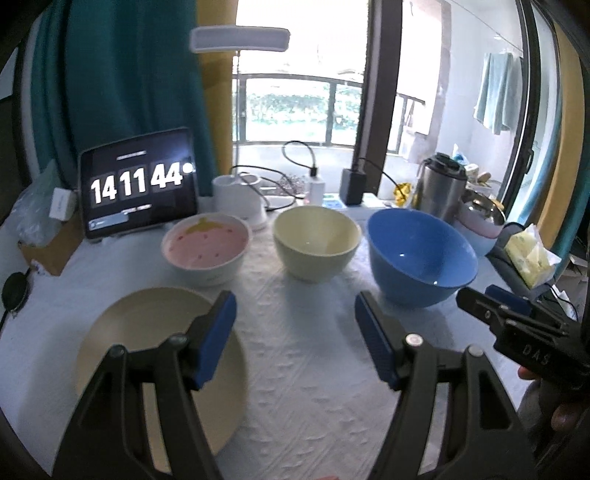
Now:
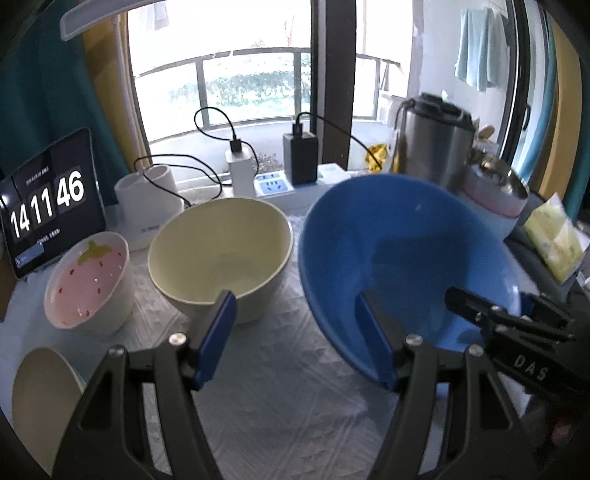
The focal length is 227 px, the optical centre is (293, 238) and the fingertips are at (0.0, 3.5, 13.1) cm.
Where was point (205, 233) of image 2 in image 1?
[300, 226]
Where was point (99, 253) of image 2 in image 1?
[207, 228]
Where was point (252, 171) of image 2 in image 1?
[324, 191]
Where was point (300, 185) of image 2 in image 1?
[350, 205]
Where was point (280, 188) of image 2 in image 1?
[337, 206]
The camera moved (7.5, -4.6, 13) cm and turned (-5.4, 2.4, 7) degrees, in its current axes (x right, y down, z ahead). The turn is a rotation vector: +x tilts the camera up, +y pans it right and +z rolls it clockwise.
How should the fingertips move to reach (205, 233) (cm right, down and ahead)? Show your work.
Same point in image 1: (300, 226)
Lens distortion: small
Without the rotation = (300, 226) rotated by (5.4, -2.4, -7) degrees = (288, 204)
Parallax in x = 288 − 205 = 83 px
Pixels from centre = 288 − 293 = -5 px
Depth = (focal length × move right − pixels from centre × move ahead) ÷ parallax = (227 × 7.5 − (-5) × 13) ÷ 83 = (1702.5 − (-65)) ÷ 83 = 1767.5 ÷ 83 = 21.3 cm
Right of the camera ≈ -8.7 cm
Down from the camera ≈ -0.4 cm
Offset = (right, down, depth) − fingertips = (-8.7, -0.4, 21.3) − (0.0, 3.5, 13.1) = (-8.7, -3.9, 8.2) cm
Between the fingers? no
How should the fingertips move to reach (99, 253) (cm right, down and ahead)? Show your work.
Same point in image 1: (207, 228)
Lens distortion: too large to triangulate
Depth by eye ≈ 18.4 cm
Right of the camera ≈ -21.7 cm
Down from the camera ≈ 1.7 cm
Offset = (right, down, depth) − fingertips = (-21.7, 1.7, 18.4) − (0.0, 3.5, 13.1) = (-21.7, -1.8, 5.3) cm
Between the fingers? no
